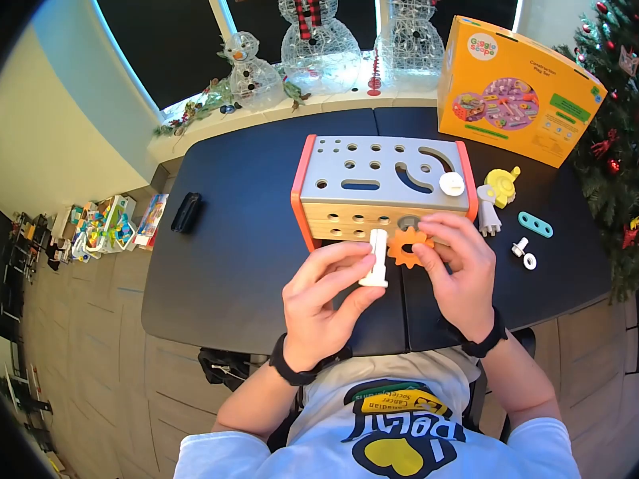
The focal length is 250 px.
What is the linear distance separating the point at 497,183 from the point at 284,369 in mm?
517

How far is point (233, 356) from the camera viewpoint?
0.72 metres

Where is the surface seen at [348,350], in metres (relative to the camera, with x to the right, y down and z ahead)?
(0.036, 0.145, 0.297)

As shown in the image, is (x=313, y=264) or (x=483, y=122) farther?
(x=483, y=122)

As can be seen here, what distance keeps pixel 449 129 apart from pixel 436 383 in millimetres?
583

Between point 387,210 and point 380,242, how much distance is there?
0.10 metres

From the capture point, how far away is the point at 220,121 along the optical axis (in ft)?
4.57

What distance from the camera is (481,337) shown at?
0.22 m

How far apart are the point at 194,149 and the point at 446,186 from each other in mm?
759

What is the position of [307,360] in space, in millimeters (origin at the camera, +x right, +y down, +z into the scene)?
(-15, 130, 241)

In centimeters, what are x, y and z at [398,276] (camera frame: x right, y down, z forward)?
(13.6, 6.4, 40.9)

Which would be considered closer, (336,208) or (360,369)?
(336,208)

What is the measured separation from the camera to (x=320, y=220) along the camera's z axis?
36.0 centimetres

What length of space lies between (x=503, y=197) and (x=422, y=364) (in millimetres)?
380

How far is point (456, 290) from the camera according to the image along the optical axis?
8.62 inches

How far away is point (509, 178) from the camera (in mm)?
402

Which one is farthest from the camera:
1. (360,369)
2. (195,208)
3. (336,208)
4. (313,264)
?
(195,208)

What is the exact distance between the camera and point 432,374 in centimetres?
39.5

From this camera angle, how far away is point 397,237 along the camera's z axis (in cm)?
26.3

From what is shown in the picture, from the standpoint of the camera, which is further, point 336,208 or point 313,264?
point 336,208

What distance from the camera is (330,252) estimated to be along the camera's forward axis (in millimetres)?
224

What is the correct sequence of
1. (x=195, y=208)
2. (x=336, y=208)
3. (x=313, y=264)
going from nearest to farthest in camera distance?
(x=313, y=264), (x=336, y=208), (x=195, y=208)

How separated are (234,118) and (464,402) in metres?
1.71
